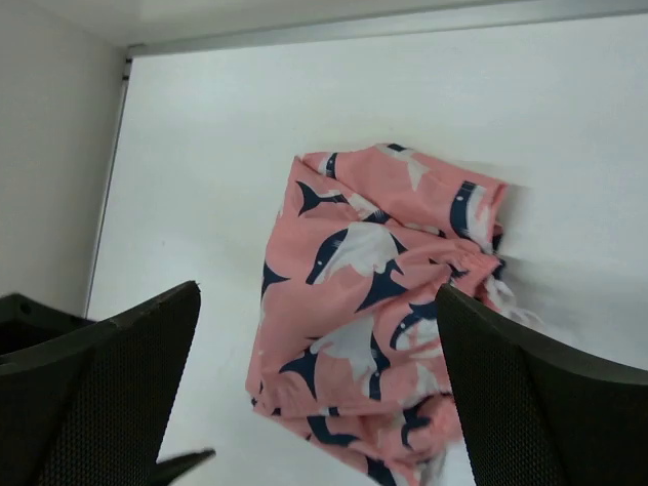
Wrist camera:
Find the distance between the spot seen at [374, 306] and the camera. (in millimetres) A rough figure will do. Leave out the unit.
365
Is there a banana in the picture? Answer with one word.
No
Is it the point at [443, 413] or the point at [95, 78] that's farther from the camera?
point at [95, 78]
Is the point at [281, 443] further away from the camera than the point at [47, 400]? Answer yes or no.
yes
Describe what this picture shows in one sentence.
A crumpled pink cloth with a dark blue and white sea-animal print lies on a white surface, with black gripper jaws on either side in the foreground.
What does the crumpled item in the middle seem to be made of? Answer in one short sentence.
It seems to be made of fabric.
